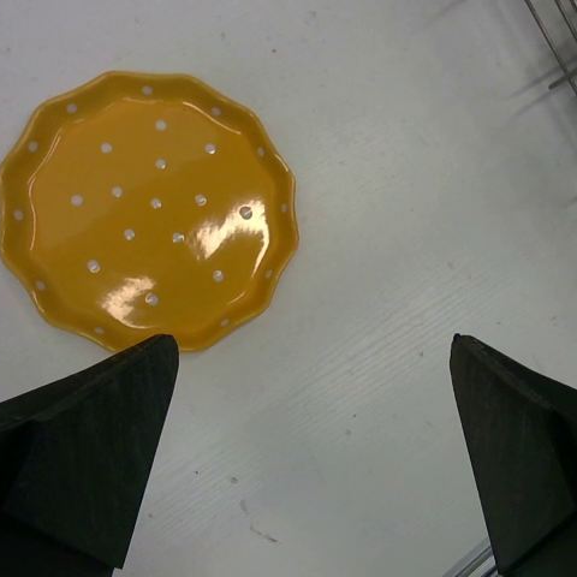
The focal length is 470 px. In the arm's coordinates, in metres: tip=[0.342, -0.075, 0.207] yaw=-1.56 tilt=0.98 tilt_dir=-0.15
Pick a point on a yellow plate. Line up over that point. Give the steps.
Yellow plate: at (147, 191)
Spot straight below the gripper: (259, 337)
Error right in the image ≈ -0.079 m
Error up in the image ≈ 0.102 m
Image right, in the arm's axes = (cos(yaw), sin(yaw)) = (cos(-1.56), sin(-1.56)) = (0.011, -1.000)
Image up, in the arm's axes = (-sin(yaw), cos(yaw)) = (1.000, 0.011)
Move = error right × image right + error up × image up = -0.079 × (0.011, -1.000) + 0.102 × (1.000, 0.011) = (0.101, 0.080) m
Target = tip + move = (0.342, -0.075) + (0.101, 0.080) = (0.443, 0.005) m
Distance to move = √(0.101² + 0.080²) = 0.129 m
Lined up to begin with (within 0.02 m)? 0.129 ≥ 0.02, so no
